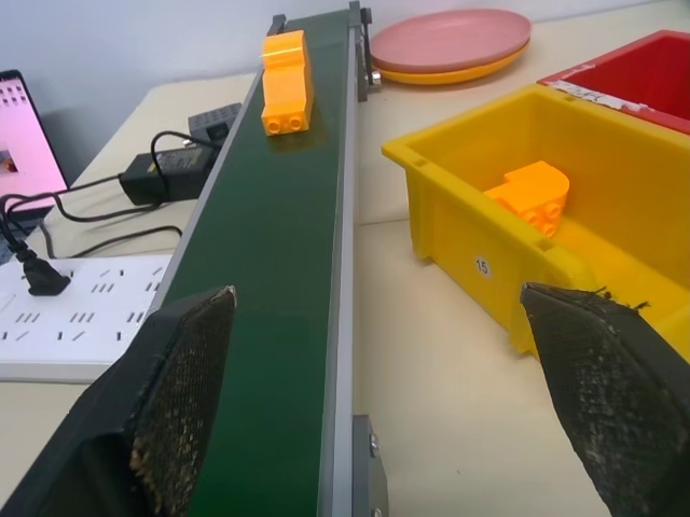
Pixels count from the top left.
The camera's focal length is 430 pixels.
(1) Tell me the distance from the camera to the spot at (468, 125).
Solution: 10.9 inches
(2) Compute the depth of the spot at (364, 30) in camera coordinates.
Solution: 22.1 inches
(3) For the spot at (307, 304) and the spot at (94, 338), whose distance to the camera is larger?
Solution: the spot at (94, 338)
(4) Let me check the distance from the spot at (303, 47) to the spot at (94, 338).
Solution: 9.9 inches
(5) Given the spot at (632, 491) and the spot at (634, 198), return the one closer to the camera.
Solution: the spot at (632, 491)
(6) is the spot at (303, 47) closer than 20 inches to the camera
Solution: yes
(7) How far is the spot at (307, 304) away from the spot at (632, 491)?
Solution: 5.1 inches
